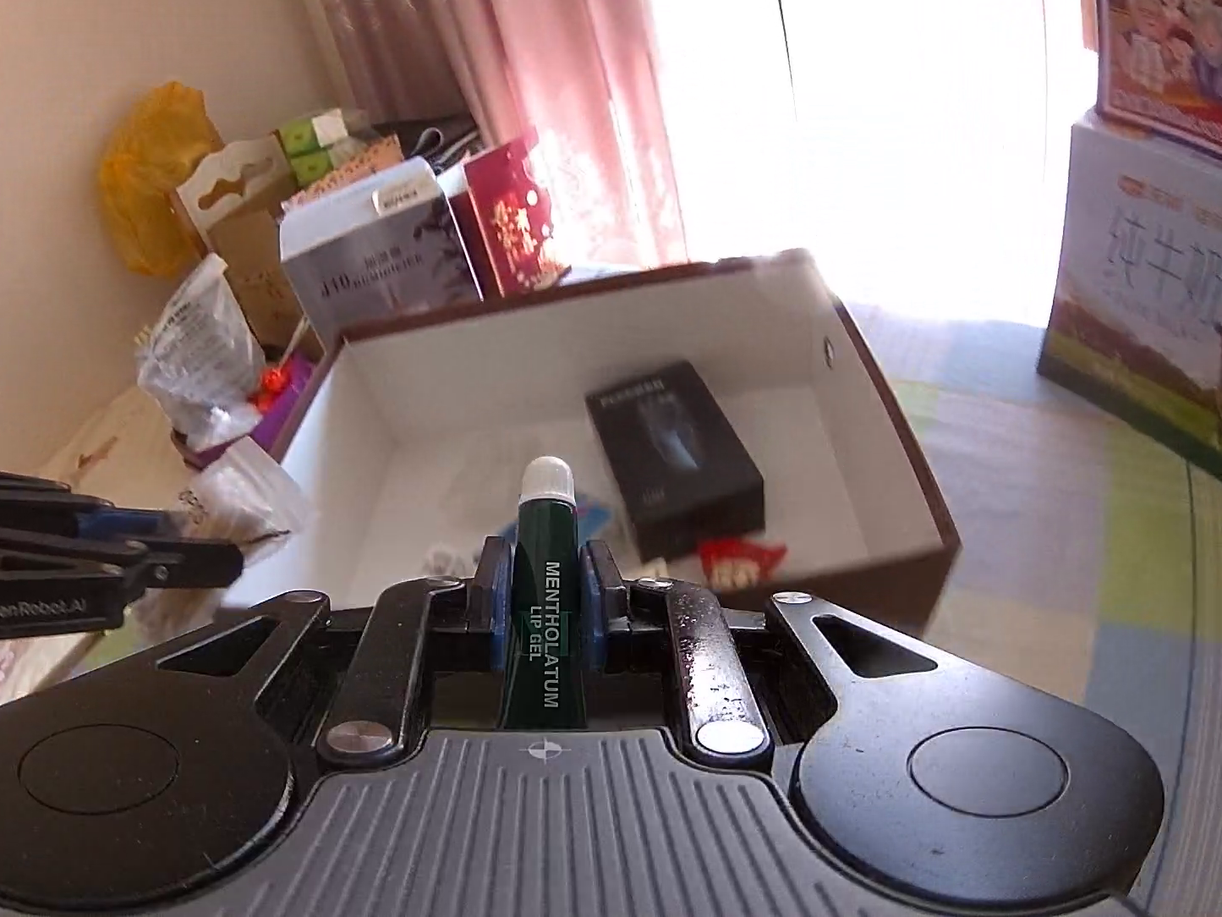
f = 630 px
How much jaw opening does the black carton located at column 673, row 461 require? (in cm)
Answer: 7.9 cm.
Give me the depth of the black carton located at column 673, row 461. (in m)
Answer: 0.366 m.
